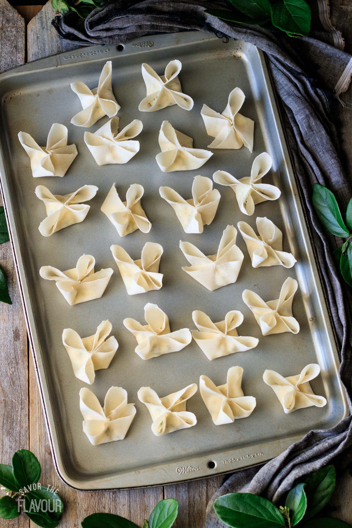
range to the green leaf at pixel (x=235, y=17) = 30 inches
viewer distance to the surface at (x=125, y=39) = 31 inches
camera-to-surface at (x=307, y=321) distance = 30 inches
